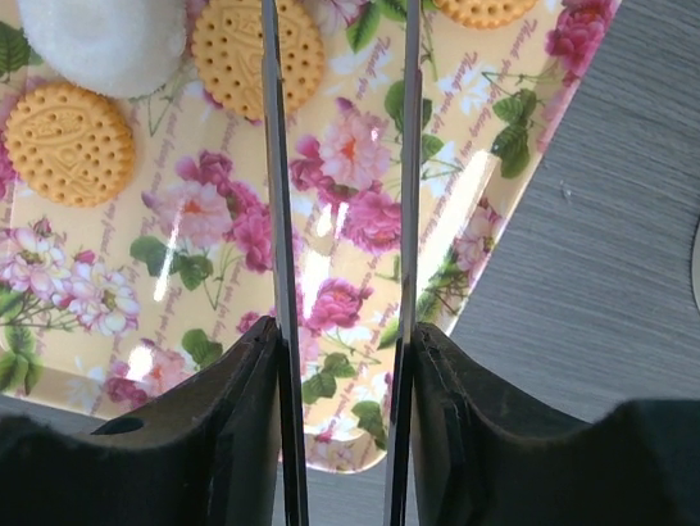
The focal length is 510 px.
Relative to the camera, pixel [653, 184] sits at a depth of 23.0 centimetres.
The distance from the camera to pixel [425, 78] is 20.3 centimetres.
The distance between the camera and pixel [118, 353] comes out to 25.0 centimetres.
Pixel [309, 172] has a depth from the camera of 21.6 centimetres.
A straight line from pixel [510, 264] to pixel [328, 161] would be 10.2 centimetres long.
